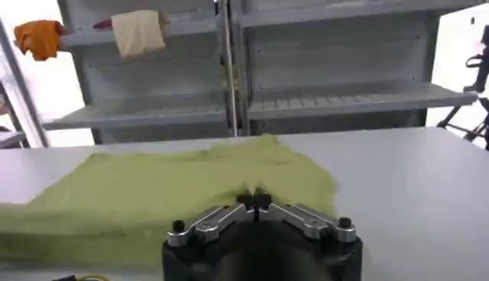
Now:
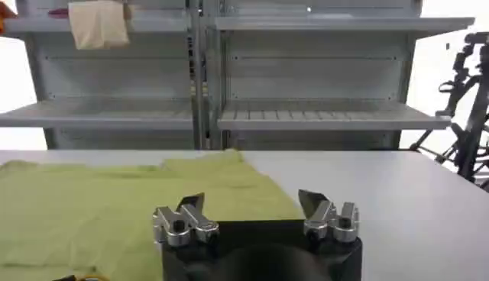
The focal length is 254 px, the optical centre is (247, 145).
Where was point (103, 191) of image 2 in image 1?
[171, 171]
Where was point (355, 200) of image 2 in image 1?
[378, 168]
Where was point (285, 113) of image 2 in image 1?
[309, 99]
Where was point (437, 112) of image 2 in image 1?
[465, 88]
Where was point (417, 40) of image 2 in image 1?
[441, 17]
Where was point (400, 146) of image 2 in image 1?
[427, 125]
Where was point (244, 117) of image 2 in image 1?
[271, 106]
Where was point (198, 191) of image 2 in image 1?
[246, 167]
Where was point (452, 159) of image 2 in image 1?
[483, 135]
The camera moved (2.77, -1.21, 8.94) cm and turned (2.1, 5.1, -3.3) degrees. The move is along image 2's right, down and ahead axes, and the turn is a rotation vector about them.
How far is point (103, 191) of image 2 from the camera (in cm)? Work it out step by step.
Match in image 1: (171, 171)
Lens distortion: small
Corrected for the turn = (171, 171) rotated by (-2.1, -5.1, 3.3) degrees = (144, 176)
Parallax in x = 144 − 103 = 41 px
Pixels from centre = 144 − 247 = -103 px
Depth = (focal length × move right − pixels from centre × move ahead) ÷ parallax = (254 × 2.77 − (-103) × 8.94) ÷ 41 = (703.58 − (-920.82)) ÷ 41 = 1624.4 ÷ 41 = 39.6 cm
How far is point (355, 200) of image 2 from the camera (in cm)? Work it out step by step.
Match in image 1: (378, 168)
Lens distortion: small
Corrected for the turn = (378, 168) rotated by (-2.1, -5.1, 3.3) degrees = (349, 183)
Parallax in y = 183 − 200 = -17 px
Pixels from centre = 183 − 145 = 38 px
Depth = (focal length × move down − pixels from centre × move ahead) ÷ parallax = (254 × (-1.21) − 38 × 8.94) ÷ (-17) = (-307.34 − 339.72) ÷ (-17) = -647.06 ÷ (-17) = 38.1 cm
